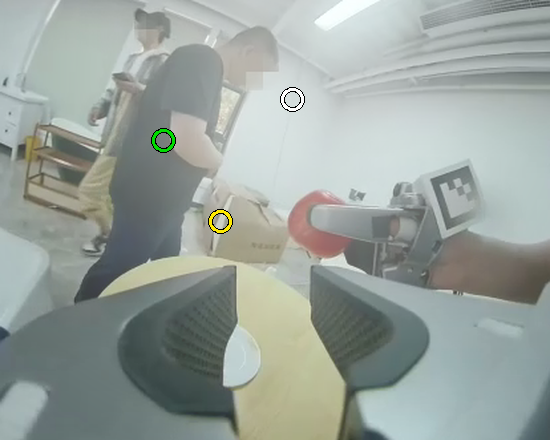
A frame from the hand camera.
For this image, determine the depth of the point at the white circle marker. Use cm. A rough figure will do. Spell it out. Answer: two hundred seventy-three centimetres
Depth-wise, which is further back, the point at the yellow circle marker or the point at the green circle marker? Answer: the point at the yellow circle marker
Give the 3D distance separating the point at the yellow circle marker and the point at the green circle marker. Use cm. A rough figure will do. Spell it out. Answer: one hundred thirty-two centimetres
